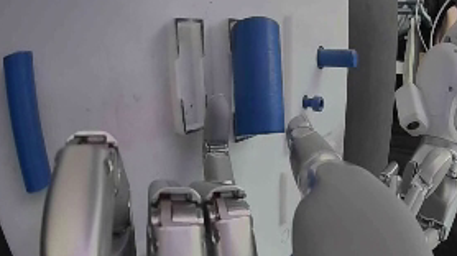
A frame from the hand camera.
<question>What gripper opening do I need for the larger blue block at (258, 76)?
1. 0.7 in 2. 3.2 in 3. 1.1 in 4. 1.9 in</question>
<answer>3.</answer>
